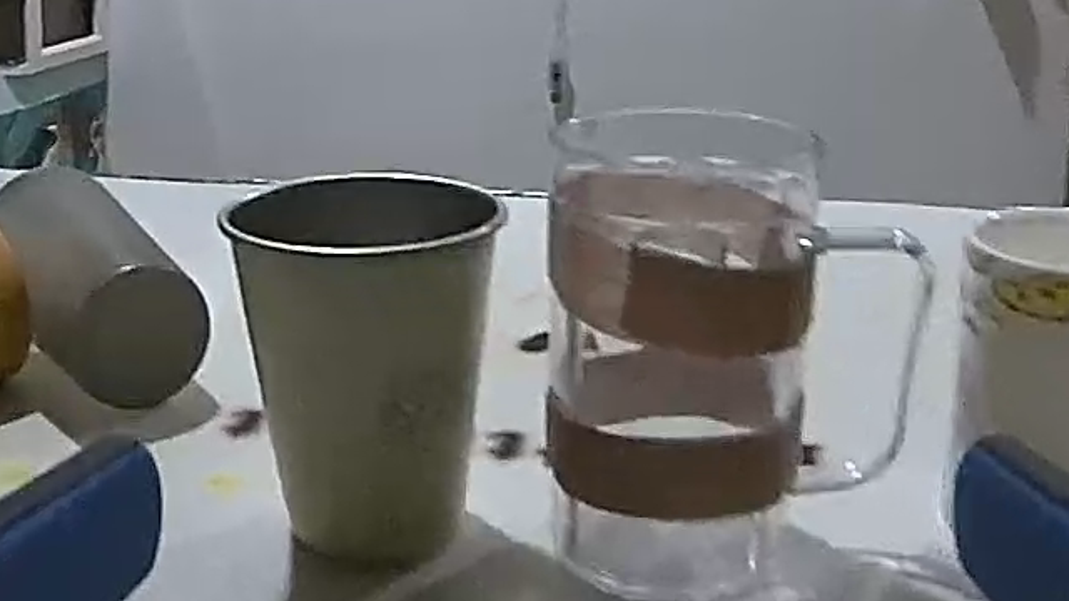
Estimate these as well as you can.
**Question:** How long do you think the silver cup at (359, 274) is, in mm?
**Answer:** 114 mm

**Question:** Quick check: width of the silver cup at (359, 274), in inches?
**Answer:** 2.5 in

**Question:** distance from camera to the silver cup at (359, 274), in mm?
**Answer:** 312 mm

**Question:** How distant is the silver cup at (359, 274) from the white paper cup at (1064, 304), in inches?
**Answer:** 7.1 in

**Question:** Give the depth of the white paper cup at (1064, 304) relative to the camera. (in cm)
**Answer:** 29.9 cm

